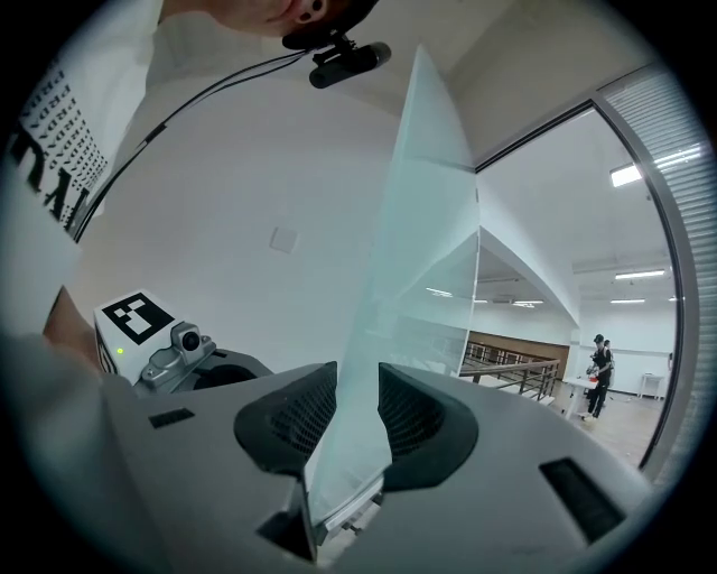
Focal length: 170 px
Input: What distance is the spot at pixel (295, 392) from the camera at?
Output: Roughly 0.064 m.
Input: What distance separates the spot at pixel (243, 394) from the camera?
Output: Roughly 0.055 m.
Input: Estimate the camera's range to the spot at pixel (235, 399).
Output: Roughly 0.050 m.
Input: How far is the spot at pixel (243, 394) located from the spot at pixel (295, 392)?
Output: Roughly 0.022 m.
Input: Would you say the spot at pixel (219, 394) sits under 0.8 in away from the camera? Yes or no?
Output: No.
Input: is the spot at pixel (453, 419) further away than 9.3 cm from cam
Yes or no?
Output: No.
